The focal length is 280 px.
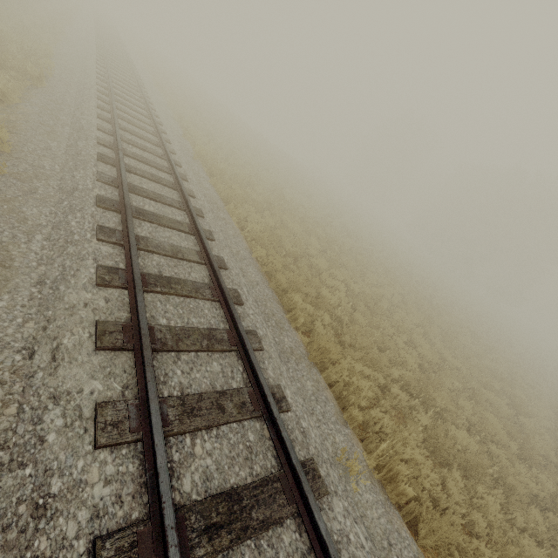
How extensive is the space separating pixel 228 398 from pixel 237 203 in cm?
808

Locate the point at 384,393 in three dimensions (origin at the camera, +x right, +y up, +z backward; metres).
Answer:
(2.79, -3.05, -7.41)

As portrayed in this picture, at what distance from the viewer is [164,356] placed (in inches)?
144

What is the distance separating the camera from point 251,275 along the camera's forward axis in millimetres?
6961

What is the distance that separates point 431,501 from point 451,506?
417 mm

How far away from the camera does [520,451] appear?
8797 millimetres

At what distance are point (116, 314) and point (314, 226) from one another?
44.4 feet

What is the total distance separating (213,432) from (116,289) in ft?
7.91

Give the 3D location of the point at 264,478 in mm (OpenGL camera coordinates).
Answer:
(-162, -2247, -3146)

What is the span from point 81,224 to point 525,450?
1344 centimetres

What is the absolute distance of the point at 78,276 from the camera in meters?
3.84

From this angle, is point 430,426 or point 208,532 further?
point 430,426

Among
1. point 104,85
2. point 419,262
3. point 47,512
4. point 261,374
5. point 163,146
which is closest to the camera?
point 47,512

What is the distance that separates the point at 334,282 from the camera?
33.4 feet

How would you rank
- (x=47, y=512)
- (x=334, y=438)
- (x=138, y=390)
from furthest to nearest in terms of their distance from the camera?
(x=334, y=438) → (x=138, y=390) → (x=47, y=512)

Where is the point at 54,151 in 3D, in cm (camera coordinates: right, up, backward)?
(-492, 280, -611)

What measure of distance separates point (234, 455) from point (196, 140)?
14.5m

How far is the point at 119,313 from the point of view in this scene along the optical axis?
3.76 metres

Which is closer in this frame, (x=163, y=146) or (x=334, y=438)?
(x=334, y=438)

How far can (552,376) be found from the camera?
82.6 feet

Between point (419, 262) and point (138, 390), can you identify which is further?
point (419, 262)
